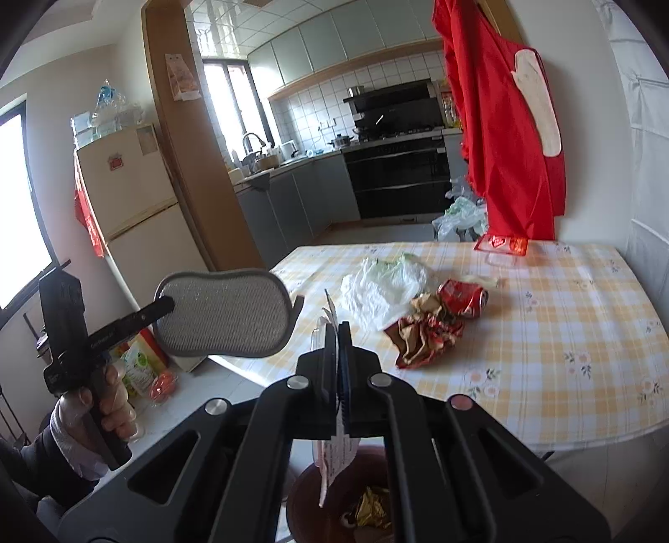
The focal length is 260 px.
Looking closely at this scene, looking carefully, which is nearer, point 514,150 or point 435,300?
point 435,300

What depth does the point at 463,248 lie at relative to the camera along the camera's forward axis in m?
0.70

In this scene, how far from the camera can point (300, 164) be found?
212.6cm

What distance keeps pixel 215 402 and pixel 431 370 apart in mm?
404

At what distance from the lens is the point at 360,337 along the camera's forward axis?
51.6cm

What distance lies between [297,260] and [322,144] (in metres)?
2.29

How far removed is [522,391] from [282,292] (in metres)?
0.38

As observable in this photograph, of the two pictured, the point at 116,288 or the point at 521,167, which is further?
the point at 116,288

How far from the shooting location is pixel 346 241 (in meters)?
2.23

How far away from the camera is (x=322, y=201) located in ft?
8.11

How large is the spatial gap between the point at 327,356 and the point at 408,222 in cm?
230.0

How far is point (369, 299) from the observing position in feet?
1.71

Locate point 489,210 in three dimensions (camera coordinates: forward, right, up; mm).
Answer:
(649, 454, 170)

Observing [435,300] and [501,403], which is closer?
[501,403]

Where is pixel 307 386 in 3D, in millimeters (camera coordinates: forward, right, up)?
(77, -9, -39)

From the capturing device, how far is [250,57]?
2.14 m

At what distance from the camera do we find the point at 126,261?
0.95 m
